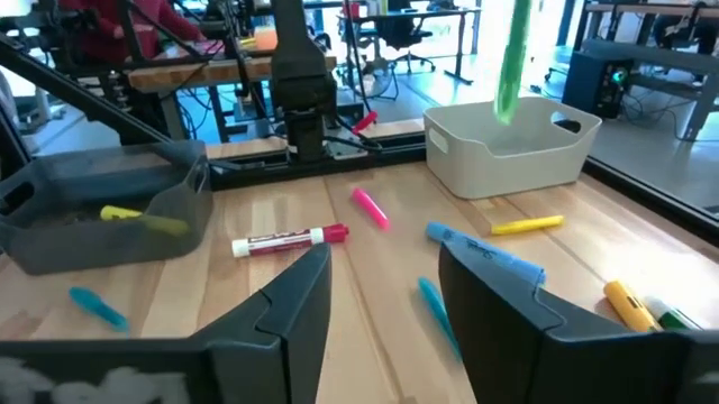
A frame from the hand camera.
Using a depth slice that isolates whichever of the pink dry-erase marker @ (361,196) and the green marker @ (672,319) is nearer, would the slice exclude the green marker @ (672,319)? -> no
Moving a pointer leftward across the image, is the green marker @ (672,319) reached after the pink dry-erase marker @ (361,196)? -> no
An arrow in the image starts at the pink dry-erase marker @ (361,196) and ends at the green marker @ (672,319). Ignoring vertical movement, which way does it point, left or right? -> right
